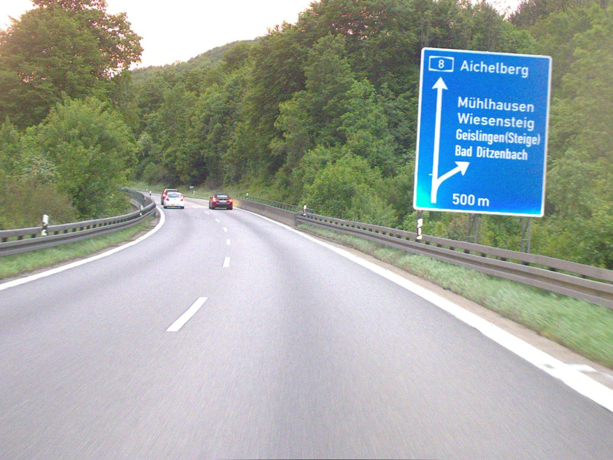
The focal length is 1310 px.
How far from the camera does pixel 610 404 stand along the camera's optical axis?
10600 mm

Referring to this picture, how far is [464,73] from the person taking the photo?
44.8 metres

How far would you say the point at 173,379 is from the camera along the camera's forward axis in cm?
1187

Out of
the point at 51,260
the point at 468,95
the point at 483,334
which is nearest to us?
the point at 483,334

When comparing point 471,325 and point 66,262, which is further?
point 66,262

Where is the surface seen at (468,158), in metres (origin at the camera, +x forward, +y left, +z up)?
(44.84, -5.53, 2.41)

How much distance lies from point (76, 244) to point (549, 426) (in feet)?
104

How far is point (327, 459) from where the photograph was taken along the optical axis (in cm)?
811

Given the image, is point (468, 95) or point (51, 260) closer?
point (51, 260)

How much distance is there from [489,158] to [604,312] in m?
29.2

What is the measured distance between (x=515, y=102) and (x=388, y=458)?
37.8 meters

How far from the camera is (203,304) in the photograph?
20747 mm

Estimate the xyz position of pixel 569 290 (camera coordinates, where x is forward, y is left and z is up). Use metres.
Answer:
(19.47, -3.92, -0.89)

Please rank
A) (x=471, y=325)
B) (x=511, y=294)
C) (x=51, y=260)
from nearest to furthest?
1. (x=471, y=325)
2. (x=511, y=294)
3. (x=51, y=260)

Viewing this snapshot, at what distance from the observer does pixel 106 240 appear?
44.5 metres

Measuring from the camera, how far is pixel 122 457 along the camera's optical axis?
8.09m

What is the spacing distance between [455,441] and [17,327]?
920cm

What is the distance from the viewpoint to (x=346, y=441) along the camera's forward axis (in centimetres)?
869

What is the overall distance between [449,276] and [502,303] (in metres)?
7.14

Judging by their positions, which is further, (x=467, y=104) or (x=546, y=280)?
(x=467, y=104)

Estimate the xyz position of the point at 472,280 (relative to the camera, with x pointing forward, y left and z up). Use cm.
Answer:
(2479, -314, -95)

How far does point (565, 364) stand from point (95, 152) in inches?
1870

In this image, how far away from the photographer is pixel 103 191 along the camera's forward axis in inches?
2753
